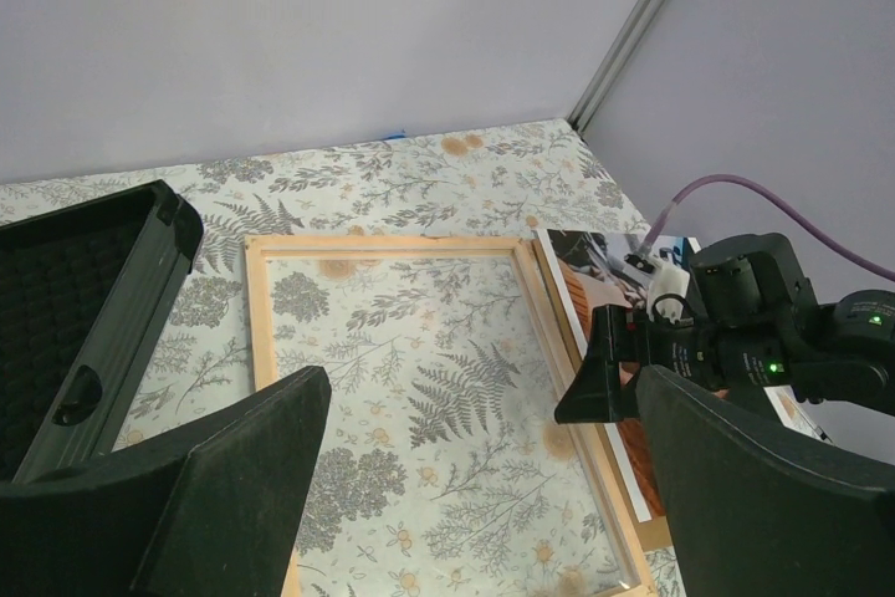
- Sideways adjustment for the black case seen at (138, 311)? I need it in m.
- 0.214 metres left
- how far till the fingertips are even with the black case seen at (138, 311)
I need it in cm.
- 12.2 centimetres
